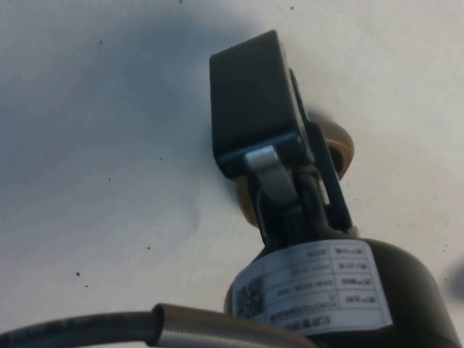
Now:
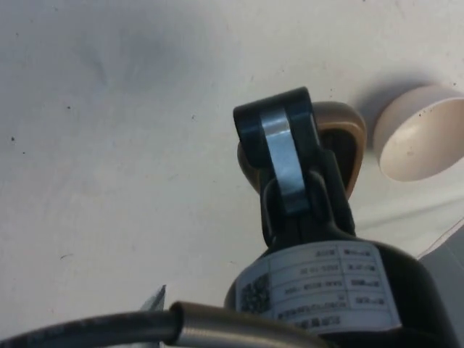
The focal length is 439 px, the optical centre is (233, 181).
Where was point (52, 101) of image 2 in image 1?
[132, 242]
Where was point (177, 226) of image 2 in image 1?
out of view
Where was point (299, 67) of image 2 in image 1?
[419, 224]
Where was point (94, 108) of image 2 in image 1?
[177, 250]
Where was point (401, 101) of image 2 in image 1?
out of view
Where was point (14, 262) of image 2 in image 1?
out of view
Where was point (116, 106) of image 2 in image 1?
[201, 249]
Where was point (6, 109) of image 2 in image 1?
[79, 246]
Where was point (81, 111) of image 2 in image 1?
[161, 252]
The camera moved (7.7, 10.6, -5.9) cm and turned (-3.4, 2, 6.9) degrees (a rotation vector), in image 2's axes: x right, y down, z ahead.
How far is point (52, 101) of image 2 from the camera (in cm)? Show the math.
Match in image 1: (132, 242)
Lens distortion: small
With the camera's turn undone = (132, 242) rotated by (3.4, -2, -6.9) degrees = (123, 229)
Shift in y = 229 - 101 = 128 px
Pixels from centre = 229 - 181 = 48 px
Depth = (focal length × move down - pixels from centre × move ahead) / shift = (439 × 10.6 - 48 × (-5.9)) / 128 = (4653.4 - (-283.2)) / 128 = 4936.6 / 128 = 38.6 cm
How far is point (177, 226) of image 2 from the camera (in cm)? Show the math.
Match in image 1: out of view, so can't triangulate
Estimated depth ≈ 55.9 cm
